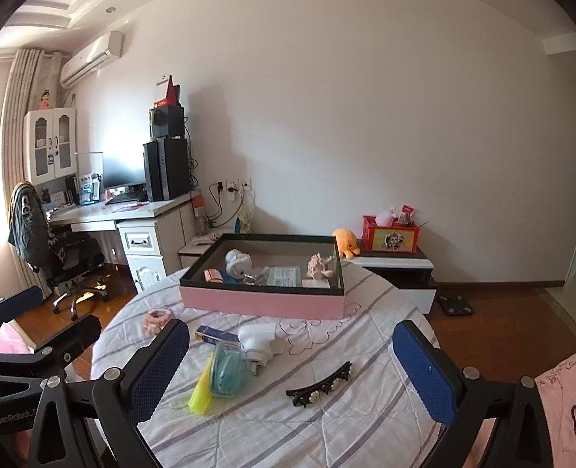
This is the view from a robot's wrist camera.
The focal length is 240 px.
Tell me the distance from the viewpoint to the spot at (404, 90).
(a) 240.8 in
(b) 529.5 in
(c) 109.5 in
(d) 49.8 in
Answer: (d) 49.8 in
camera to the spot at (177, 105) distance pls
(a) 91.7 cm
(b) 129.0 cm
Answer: (b) 129.0 cm
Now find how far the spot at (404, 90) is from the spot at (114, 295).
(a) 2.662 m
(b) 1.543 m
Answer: (a) 2.662 m
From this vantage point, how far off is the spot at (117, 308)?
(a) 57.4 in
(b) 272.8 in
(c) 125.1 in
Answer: (a) 57.4 in
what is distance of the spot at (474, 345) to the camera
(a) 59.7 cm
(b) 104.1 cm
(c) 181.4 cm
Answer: (b) 104.1 cm
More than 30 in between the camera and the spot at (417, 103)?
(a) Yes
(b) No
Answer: (a) Yes
